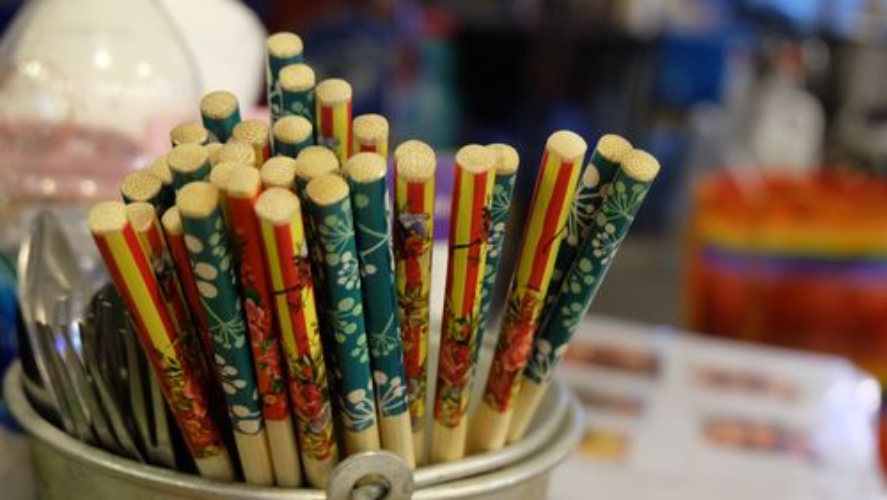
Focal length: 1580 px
[request] How far into the scene is the chopstick at <529, 284>, counting from the camera?
1. 1384mm
2. 303mm
3. 647mm
[reply] 2
[request] Please tell me the depth of the bundle of chopsticks at <348, 279> as seen from the camera.
1. 610mm
2. 903mm
3. 278mm
4. 412mm
[reply] 3
[request] is the metal utensil at <39, 314> closer than 660mm to the camera
1. Yes
2. No
[reply] 1
[request] How far is it from the bundle of chopsticks at <348, 279> over to the chopstick at <529, 284>?
1. 26mm
2. 67mm
3. 107mm
4. 41mm
[reply] 4
[request] Depth estimate for point <268, 304>, please.
1. 76mm
2. 146mm
3. 40mm
4. 278mm
[reply] 4
[request] Which lies at the greater depth: point <36, 84> or point <295, 135>?
1. point <295, 135>
2. point <36, 84>
[reply] 2
